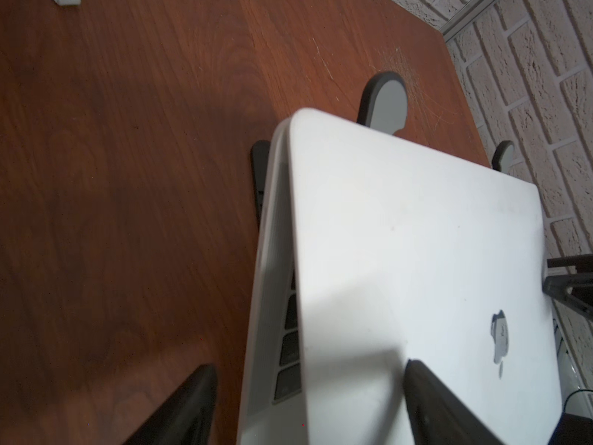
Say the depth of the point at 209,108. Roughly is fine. From the lens, the point at 209,108 is about 0.21 m away.
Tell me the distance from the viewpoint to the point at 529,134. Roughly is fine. The photo places the point at 529,134 at a depth of 0.55 m.
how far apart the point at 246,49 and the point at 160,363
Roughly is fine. The actual distance between the point at 246,49 and the point at 160,363 is close to 0.26 m.
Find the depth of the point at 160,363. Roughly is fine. From the viewpoint of this photo, the point at 160,363 is 0.15 m away.
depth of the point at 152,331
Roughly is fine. The point at 152,331 lies at roughly 0.15 m from the camera.
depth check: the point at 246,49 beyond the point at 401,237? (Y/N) Y
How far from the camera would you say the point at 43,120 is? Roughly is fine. The camera's distance to the point at 43,120 comes out to 0.16 m.
